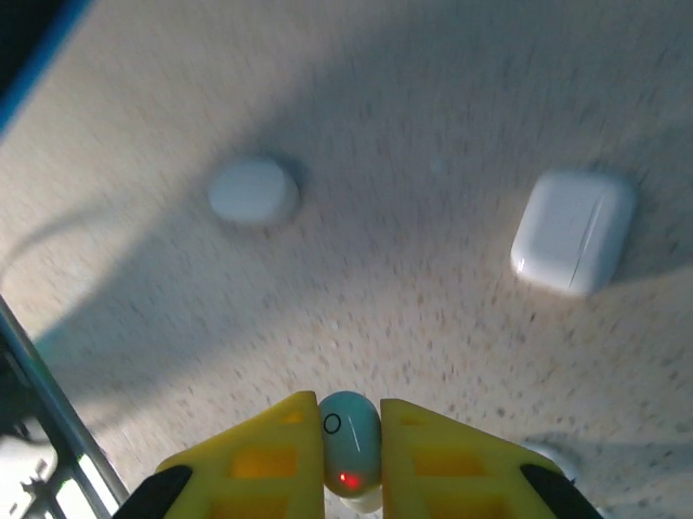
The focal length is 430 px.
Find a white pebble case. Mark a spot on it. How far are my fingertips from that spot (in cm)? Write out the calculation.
Where the fingertips would meet: pixel (354, 421), depth ≈ 9.3 cm
White pebble case: pixel (255, 191), depth ≈ 26.5 cm
Forward = object depth - fingertip depth = 26.5 - 9.3 = 17.2 cm
Right of the fingertips ≈ -5.9 cm
Down from the fingertips ≈ -8.0 cm
Straight-line distance = sqrt(forward^2 + right^2 + down^2) = sqrt(17.2^2 + (-5.9)^2 + (-8.0)^2) = 19.9 cm
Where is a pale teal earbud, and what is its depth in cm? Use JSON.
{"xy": [349, 454], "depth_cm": 8.2}
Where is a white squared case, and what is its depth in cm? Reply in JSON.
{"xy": [572, 230], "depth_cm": 19.0}
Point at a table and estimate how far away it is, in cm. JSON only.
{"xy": [433, 97], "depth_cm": 26.1}
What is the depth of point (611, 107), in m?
0.218
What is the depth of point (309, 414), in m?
0.081
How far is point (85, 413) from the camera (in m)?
0.308
